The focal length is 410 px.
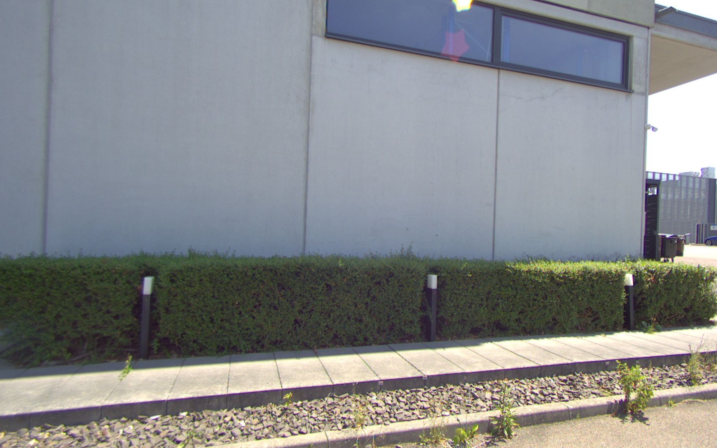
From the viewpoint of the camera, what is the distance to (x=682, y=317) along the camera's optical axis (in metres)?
5.86

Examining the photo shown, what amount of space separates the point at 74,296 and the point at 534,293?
15.9ft

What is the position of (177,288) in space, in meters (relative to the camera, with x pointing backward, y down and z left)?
(-3.89, 0.57, 1.68)

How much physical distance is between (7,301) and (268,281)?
6.91ft

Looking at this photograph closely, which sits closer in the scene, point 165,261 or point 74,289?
point 74,289

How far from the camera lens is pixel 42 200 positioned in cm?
467

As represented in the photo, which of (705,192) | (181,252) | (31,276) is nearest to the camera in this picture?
(31,276)

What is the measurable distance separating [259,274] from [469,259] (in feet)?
8.52

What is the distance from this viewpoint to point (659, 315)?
584 cm

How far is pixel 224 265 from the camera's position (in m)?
4.06

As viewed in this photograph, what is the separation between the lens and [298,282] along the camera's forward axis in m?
4.22

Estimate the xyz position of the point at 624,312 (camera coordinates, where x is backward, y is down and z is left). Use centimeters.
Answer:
(-542, 115, -360)

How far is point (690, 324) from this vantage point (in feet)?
18.9

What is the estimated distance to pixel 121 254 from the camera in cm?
485

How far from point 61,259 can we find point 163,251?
1065mm

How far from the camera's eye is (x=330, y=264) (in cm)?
435

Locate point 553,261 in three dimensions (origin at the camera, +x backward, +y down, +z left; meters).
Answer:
(-5.37, 0.48, -2.60)

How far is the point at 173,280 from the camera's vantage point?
12.7ft

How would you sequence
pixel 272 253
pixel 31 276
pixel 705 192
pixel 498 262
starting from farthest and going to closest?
1. pixel 705 192
2. pixel 498 262
3. pixel 272 253
4. pixel 31 276

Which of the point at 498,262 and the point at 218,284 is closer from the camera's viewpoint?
the point at 218,284

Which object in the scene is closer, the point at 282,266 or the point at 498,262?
the point at 282,266

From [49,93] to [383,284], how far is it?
13.8 ft

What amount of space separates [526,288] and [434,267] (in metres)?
1.22
